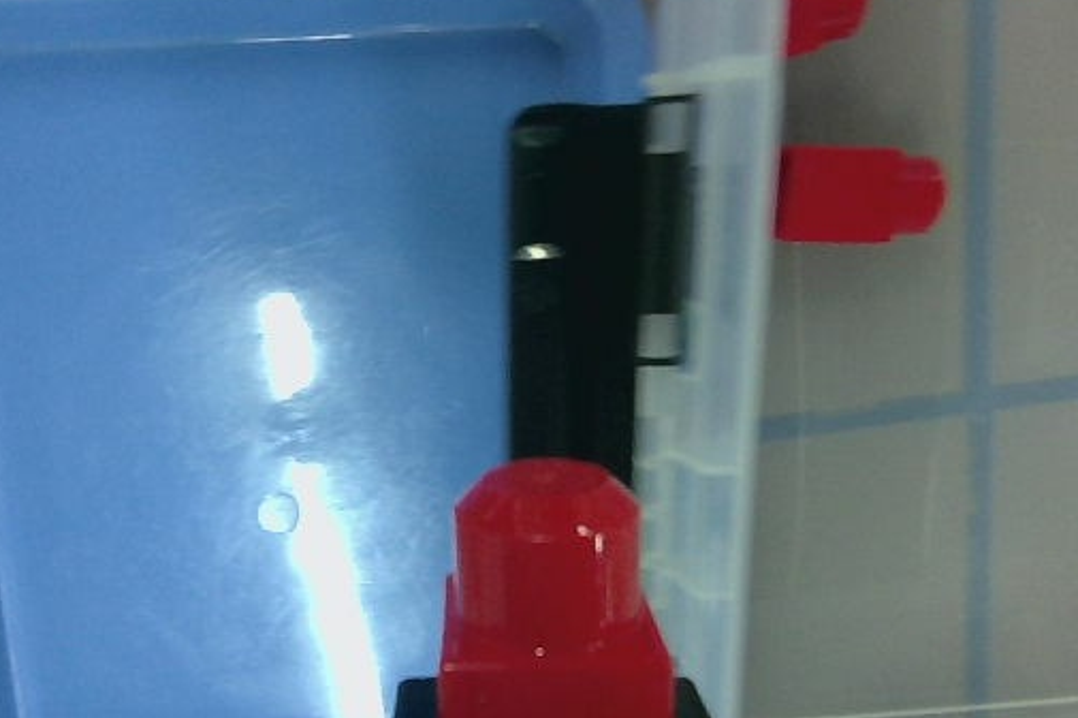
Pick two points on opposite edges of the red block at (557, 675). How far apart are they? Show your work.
Actual size: about 3.0 cm
Edges: (440, 675), (673, 675)
Apparent size = 673 - 440 = 233 px
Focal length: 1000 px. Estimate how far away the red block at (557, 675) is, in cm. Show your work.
Depth = focal length * actual size / apparent size = 1000 * 3.0 / 233 = 12.9 cm
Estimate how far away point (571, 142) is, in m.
0.218
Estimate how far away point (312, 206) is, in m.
0.356
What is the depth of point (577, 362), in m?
0.229
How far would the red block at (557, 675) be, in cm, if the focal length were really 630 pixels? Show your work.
Depth = focal length * actual size / apparent size = 630 * 3.0 / 233 = 8.1 cm
